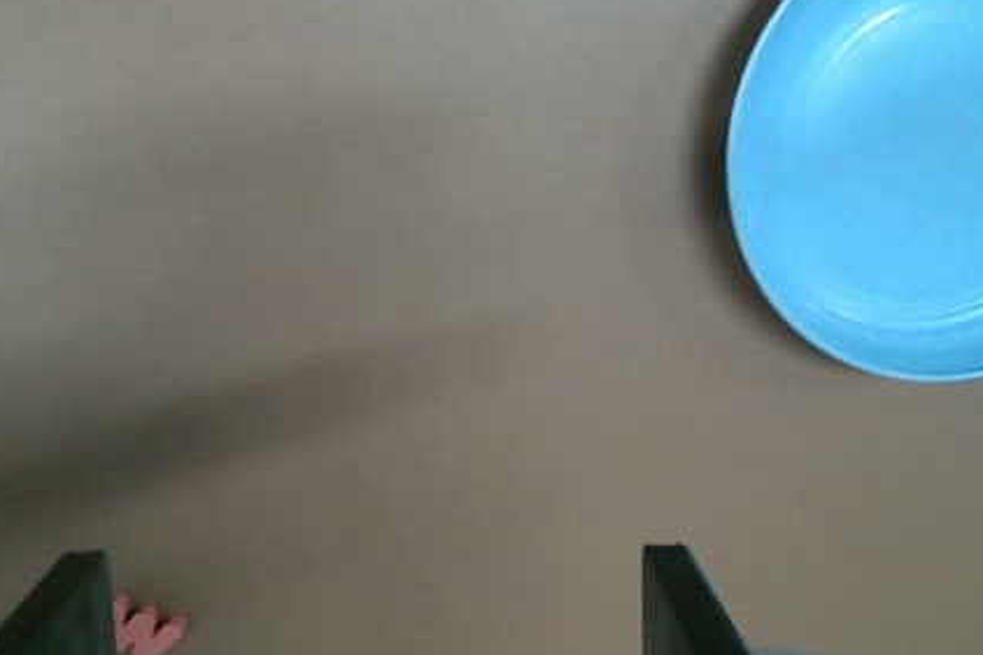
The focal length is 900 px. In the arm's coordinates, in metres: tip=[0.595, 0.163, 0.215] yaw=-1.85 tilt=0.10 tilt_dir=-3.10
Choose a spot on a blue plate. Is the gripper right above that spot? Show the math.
Blue plate: at (953, 134)
Spot straight below the gripper: (390, 266)
Offset right in the picture ~ 0.237 m
Offset up in the picture ~ 0.052 m
Picture right, in the arm's axes = (cos(yaw), sin(yaw)) = (cos(-1.85), sin(-1.85)) = (-0.276, -0.961)
Picture up, in the arm's axes = (-sin(yaw), cos(yaw)) = (0.961, -0.276)
Move = offset right * picture right + offset up * picture up = 0.237 * (-0.276, -0.961) + 0.052 * (0.961, -0.276) = (-0.015, -0.242) m
New position = tip + move = (0.595, 0.163) + (-0.015, -0.242) = (0.580, -0.079) m
Distance to move = sqrt((-0.015)**2 + (-0.242)**2) = 0.242 m
Lined up (within 0.02 m)? 0.242 >= 0.02, so no
